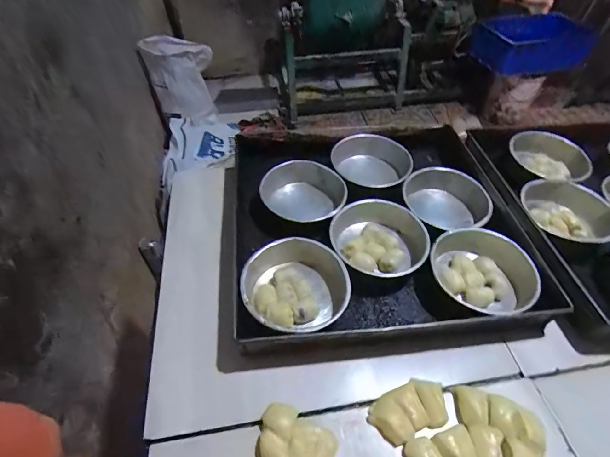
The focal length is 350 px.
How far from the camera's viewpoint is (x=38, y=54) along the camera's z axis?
2.953 feet

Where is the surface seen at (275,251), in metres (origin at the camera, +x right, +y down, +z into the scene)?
(-0.047, 0.037, 0.558)

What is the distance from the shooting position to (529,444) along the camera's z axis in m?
0.407

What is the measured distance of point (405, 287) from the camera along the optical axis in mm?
550

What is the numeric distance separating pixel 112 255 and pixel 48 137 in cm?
45.3

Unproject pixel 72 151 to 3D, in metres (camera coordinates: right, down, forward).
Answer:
(-0.804, -0.266, 1.213)

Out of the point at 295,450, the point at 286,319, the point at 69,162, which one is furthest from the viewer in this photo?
the point at 69,162

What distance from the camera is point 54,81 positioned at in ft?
3.276

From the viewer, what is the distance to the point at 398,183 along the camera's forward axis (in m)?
0.657

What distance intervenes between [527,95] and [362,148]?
2223 millimetres

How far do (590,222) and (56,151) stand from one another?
1.456m

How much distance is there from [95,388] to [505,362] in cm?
95.9

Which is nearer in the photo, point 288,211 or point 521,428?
point 521,428

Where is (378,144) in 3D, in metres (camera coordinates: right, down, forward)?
(0.160, -0.184, 0.763)

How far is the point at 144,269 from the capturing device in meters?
1.441

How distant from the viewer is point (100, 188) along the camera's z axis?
1332 millimetres

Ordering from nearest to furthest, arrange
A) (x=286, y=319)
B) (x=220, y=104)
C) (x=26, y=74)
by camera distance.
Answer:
(x=286, y=319) < (x=26, y=74) < (x=220, y=104)

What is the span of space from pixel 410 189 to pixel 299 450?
0.483 meters

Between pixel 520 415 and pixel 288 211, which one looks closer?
pixel 520 415

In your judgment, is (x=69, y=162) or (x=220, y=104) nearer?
(x=69, y=162)

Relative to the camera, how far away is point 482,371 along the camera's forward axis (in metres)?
0.482

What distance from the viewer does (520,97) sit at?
235.5 centimetres

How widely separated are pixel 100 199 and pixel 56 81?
45.6 cm
